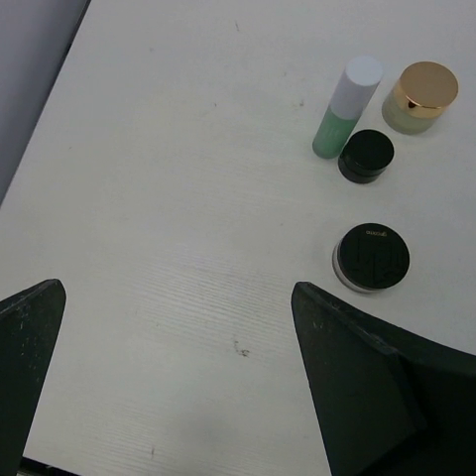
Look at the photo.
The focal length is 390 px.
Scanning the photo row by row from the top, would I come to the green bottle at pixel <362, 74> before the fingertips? Yes.
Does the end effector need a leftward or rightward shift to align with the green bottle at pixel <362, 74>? Right.
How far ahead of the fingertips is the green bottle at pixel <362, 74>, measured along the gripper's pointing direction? 8.2 inches.
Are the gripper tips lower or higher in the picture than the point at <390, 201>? Lower.
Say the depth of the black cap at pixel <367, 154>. 14.5 inches.
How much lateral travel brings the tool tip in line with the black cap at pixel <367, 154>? Right 6.7 inches.
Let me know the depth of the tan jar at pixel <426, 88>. 14.5 inches.
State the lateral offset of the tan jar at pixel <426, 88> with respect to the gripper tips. Right 9.0 inches.
